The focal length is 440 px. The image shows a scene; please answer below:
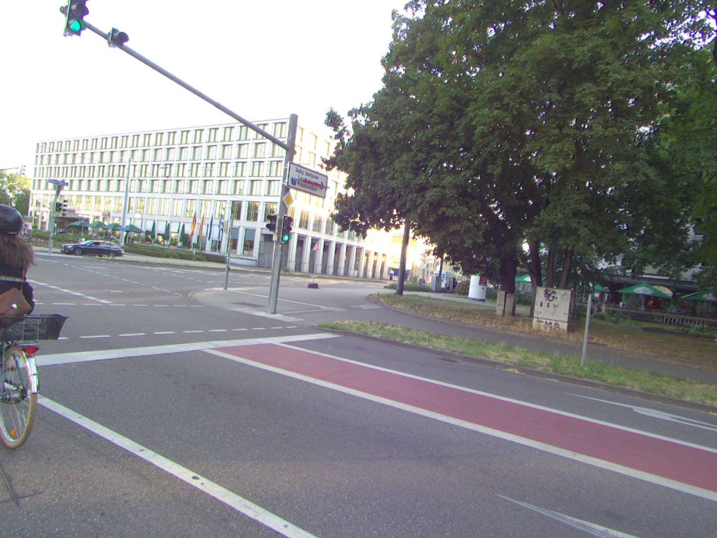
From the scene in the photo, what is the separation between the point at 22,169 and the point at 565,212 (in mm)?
35030

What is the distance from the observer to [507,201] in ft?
47.9

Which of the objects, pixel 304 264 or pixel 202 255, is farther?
pixel 304 264

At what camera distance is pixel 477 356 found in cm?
1036

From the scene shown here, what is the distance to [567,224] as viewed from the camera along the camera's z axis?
12465mm

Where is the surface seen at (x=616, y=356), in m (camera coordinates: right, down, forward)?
(7.62, 2.50, 13.18)

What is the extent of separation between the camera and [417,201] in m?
15.1

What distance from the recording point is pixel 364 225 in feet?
62.4

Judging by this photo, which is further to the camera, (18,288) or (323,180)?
(323,180)

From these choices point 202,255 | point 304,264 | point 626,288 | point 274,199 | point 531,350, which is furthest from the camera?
point 304,264

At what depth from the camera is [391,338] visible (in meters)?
11.6

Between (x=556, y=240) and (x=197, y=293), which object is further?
(x=197, y=293)

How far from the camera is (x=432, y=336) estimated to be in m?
13.1

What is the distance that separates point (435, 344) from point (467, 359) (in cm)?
124

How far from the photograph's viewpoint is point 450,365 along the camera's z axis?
9442mm

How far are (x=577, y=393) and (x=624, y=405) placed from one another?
0.76 metres

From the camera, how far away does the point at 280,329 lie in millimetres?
11633

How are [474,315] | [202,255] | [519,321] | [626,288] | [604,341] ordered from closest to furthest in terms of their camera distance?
1. [604,341]
2. [519,321]
3. [474,315]
4. [626,288]
5. [202,255]

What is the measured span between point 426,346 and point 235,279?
20.1 meters

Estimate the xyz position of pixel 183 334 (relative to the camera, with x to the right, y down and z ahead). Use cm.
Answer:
(-350, 126, 873)

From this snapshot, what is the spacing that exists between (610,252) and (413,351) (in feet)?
21.1

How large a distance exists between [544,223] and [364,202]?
25.5 ft

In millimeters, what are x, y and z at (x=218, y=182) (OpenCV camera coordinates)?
(-24255, -14336, 76092)
